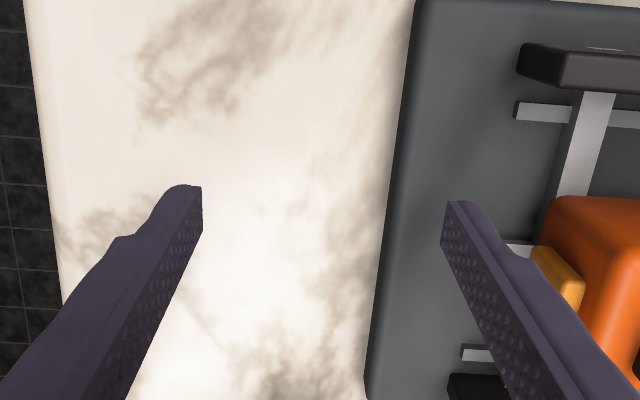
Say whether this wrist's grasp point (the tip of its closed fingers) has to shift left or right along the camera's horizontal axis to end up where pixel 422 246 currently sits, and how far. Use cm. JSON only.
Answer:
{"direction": "right", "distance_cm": 4.0}

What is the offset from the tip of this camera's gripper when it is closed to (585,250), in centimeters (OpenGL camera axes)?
(8.3, -1.1, 1.0)

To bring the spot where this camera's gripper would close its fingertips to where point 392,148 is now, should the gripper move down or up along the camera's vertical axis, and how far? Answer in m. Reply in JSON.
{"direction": "up", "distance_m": 0.027}

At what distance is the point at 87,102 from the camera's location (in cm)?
19.8

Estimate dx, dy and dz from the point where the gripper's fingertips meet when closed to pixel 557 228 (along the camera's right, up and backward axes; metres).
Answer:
(0.083, -0.005, -0.008)

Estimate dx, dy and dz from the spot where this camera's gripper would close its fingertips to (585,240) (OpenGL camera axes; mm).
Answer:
(83, -8, 10)

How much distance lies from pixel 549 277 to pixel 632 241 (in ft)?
0.09

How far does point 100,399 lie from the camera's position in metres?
0.09

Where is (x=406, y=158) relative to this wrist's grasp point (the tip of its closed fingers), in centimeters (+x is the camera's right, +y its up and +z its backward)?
(3.1, 2.1, -1.9)

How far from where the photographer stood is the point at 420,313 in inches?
8.32

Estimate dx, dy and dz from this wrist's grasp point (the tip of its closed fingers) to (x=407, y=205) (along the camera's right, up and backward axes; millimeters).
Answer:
(33, 3, -25)

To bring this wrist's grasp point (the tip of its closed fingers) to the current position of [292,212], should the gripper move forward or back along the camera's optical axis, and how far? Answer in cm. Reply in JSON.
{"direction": "forward", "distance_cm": 4.8}

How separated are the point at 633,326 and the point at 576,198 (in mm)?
49

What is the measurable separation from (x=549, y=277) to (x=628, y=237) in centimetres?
2.7

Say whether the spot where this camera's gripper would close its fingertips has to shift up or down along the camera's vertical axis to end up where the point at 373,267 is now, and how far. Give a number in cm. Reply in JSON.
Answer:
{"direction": "down", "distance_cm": 2.6}

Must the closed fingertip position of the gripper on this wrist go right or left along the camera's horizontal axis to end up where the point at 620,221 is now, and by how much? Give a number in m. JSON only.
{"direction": "right", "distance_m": 0.096}

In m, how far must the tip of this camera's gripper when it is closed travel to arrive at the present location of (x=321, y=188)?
0.04

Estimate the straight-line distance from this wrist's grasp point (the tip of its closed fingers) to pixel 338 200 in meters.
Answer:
0.05

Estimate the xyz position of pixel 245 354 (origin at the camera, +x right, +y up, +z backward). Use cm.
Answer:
(-3.7, -7.6, -24.4)

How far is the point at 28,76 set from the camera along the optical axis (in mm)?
1126
